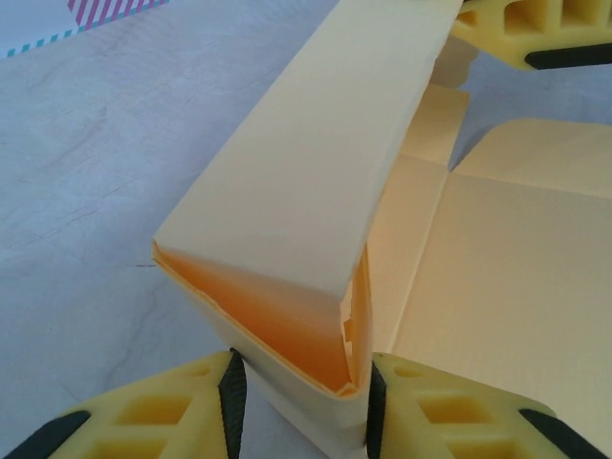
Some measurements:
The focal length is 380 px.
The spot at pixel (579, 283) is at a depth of 167mm.
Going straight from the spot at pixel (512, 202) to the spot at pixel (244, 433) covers 169mm.
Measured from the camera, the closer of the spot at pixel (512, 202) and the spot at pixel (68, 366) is the spot at pixel (68, 366).
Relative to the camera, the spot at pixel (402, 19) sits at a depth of 95mm.
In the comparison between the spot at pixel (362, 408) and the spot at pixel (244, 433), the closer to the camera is the spot at pixel (362, 408).
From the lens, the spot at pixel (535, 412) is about 62mm away.
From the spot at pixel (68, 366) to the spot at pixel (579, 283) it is 227mm.
